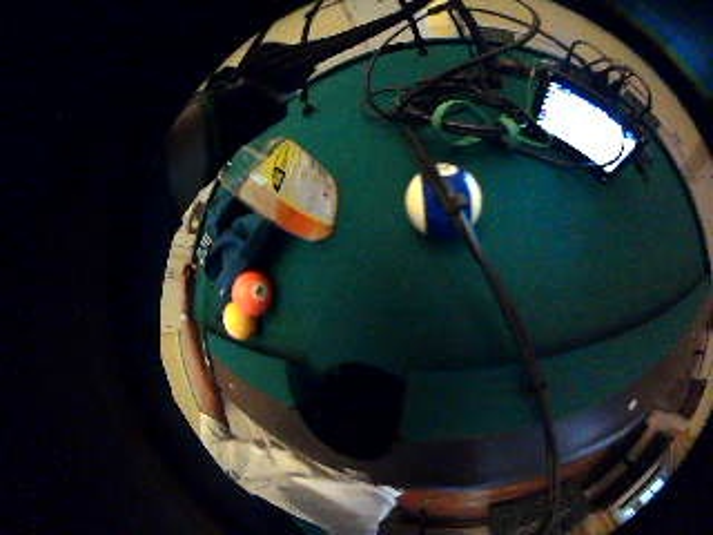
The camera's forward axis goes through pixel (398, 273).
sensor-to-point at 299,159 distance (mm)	122
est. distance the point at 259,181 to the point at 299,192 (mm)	40
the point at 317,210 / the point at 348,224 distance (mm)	41
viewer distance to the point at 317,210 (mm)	150
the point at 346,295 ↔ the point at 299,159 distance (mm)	143
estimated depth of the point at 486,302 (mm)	135
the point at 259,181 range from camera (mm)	90
